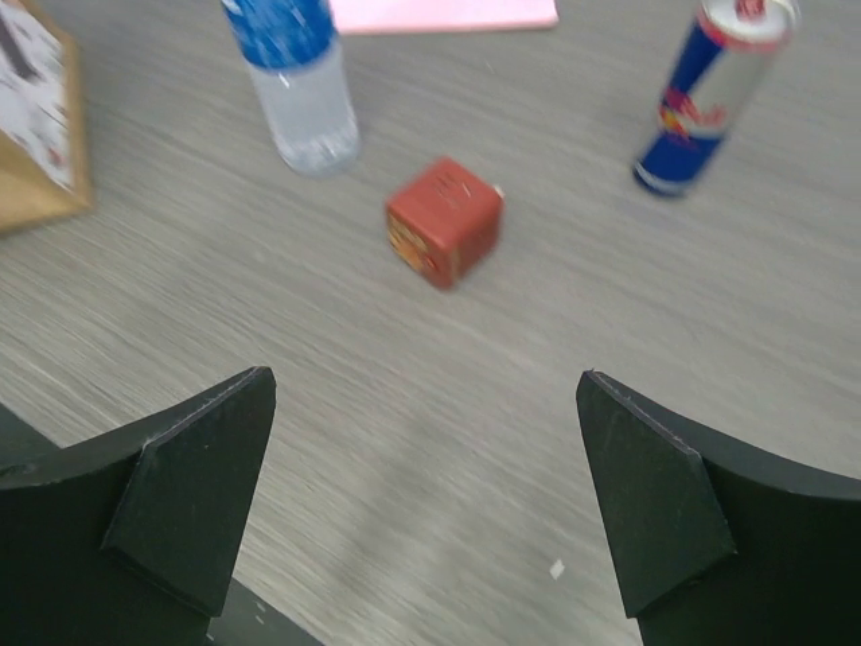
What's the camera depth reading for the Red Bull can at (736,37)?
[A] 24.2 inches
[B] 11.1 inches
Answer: [B] 11.1 inches
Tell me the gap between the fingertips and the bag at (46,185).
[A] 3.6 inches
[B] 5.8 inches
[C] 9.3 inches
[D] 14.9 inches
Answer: [D] 14.9 inches
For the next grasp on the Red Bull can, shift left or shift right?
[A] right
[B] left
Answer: [A] right
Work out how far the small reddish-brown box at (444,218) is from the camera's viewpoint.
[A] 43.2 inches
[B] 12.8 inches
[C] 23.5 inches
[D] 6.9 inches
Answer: [B] 12.8 inches
